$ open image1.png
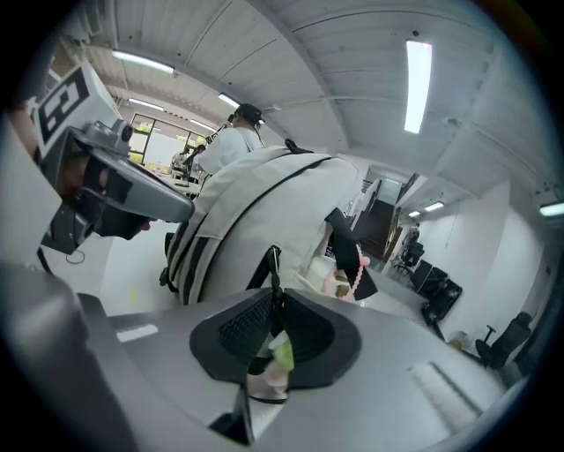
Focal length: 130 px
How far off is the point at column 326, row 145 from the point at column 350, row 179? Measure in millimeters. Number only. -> 3762
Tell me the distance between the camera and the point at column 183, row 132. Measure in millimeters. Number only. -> 3134
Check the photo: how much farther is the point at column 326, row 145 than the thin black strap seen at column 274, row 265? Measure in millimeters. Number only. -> 3011
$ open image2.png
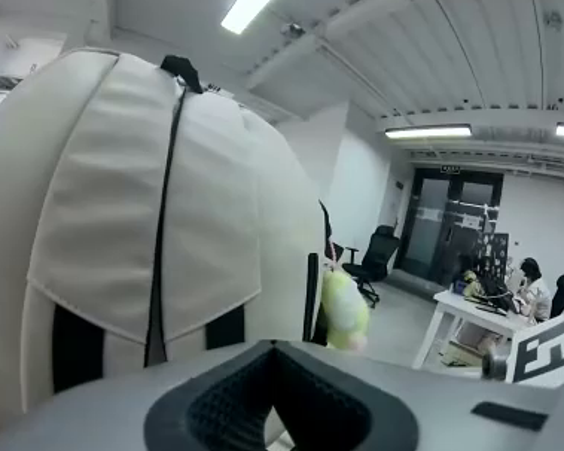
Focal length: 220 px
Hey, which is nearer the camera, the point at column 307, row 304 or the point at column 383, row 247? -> point at column 307, row 304
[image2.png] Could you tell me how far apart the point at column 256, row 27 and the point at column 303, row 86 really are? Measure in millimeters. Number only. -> 1248
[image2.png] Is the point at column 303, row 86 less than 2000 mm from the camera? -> no
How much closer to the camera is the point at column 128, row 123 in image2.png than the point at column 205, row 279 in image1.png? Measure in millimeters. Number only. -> 22
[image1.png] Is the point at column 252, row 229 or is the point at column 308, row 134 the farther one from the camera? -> point at column 308, row 134
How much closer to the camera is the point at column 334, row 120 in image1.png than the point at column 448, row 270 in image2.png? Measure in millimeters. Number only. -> 1719
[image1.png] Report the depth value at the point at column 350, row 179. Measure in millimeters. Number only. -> 170
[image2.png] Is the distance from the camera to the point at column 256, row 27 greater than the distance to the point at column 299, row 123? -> no
